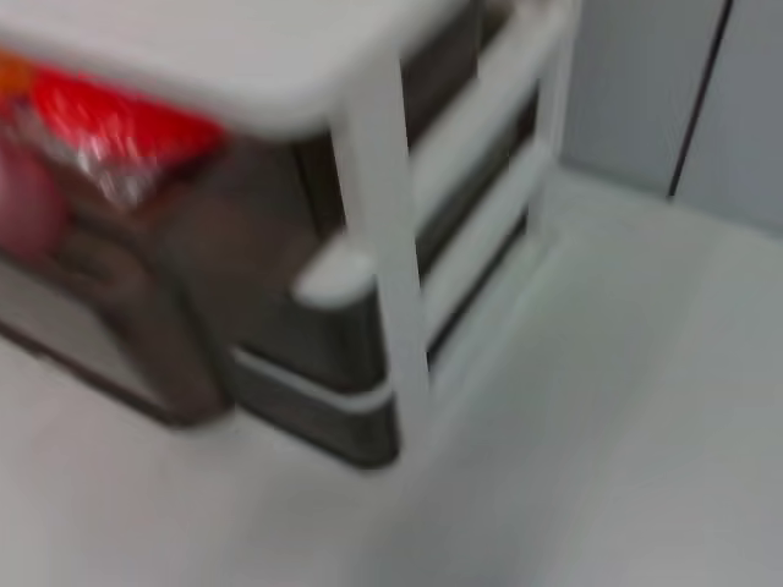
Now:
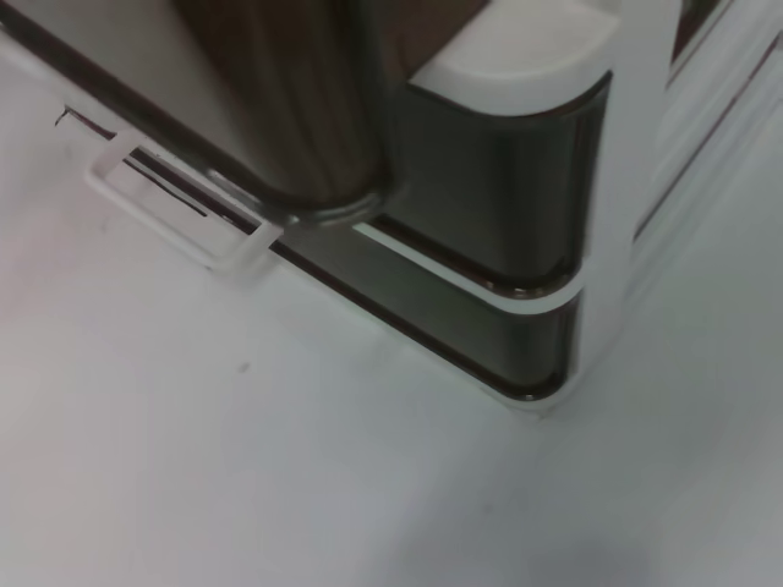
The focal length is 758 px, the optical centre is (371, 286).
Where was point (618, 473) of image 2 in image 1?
[438, 522]
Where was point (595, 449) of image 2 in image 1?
[422, 507]
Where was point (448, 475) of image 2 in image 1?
[323, 534]
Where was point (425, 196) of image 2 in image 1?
[294, 340]
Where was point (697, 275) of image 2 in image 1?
[484, 384]
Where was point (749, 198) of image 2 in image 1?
[515, 331]
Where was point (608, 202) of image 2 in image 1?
[397, 340]
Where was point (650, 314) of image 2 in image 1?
[455, 412]
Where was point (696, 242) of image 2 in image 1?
[483, 361]
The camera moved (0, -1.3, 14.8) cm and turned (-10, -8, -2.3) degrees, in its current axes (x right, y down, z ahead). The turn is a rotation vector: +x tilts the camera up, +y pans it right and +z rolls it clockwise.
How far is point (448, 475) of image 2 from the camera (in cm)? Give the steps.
In image 1: (323, 534)
Lens distortion: small
Corrected for the turn = (323, 534) rotated by (10, 8, 2.3) degrees = (422, 394)
Parallax in y = 394 − 475 = -81 px
Pixels from centre = 394 − 286 = 108 px
Depth = (focal length × move down − pixels from centre × move ahead) ÷ parallax = (758 × (-1.3) − 108 × 14.8) ÷ (-81) = (-985.4 − 1598.4) ÷ (-81) = -2583.8 ÷ (-81) = 31.9 cm
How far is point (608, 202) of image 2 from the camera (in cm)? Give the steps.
In image 1: (397, 340)
Lens distortion: small
Corrected for the turn = (397, 340) rotated by (10, 8, 2.3) degrees = (505, 210)
Parallax in x = 505 − 608 = -103 px
Pixels from centre = 505 − 371 = 134 px
Depth = (focal length × move right − pixels from centre × move ahead) ÷ parallax = (758 × 0 − 134 × 14.8) ÷ (-103) = (0 − 1983.2) ÷ (-103) = -1983.2 ÷ (-103) = 19.3 cm
